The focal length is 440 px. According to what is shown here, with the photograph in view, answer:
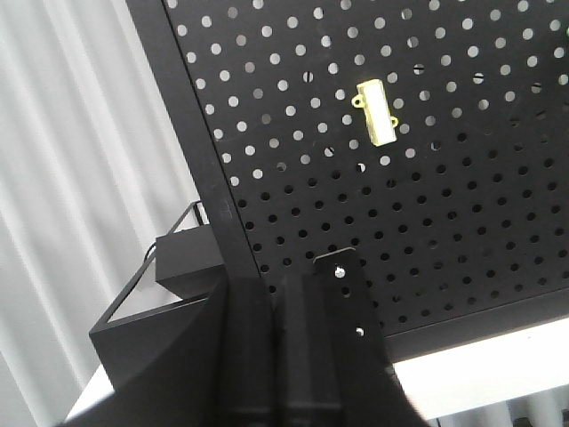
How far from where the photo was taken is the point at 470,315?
0.301 metres

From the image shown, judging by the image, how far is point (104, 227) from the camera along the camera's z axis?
1042 mm

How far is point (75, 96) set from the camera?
987 millimetres

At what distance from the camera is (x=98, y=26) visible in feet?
3.152

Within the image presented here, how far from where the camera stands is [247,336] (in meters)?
0.085

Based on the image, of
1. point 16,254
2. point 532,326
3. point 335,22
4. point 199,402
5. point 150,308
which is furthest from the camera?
point 16,254

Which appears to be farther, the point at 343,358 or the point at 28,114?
the point at 28,114

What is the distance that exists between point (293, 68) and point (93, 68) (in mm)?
828

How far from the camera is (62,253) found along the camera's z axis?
1056 mm

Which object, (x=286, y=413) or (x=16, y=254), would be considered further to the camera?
(x=16, y=254)

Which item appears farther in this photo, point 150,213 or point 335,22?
point 150,213

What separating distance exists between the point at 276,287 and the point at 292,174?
0.260 ft

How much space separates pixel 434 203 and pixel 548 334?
0.120 metres

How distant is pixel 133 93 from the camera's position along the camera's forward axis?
1.006m

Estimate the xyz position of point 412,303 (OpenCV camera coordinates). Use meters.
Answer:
(0.094, 0.074, 0.299)

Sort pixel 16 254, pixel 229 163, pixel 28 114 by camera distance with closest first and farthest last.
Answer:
1. pixel 229 163
2. pixel 28 114
3. pixel 16 254

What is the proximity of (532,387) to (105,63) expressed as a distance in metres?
0.965

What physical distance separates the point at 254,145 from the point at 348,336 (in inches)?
7.85

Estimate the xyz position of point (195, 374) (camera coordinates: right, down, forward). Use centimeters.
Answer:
(-1.3, 2.9, 7.0)

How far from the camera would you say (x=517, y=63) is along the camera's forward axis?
0.260 metres

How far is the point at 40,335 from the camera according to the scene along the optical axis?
1.100m

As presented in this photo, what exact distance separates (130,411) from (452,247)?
266mm

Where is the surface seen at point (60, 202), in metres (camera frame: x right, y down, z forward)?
(-0.492, 0.019, 1.018)
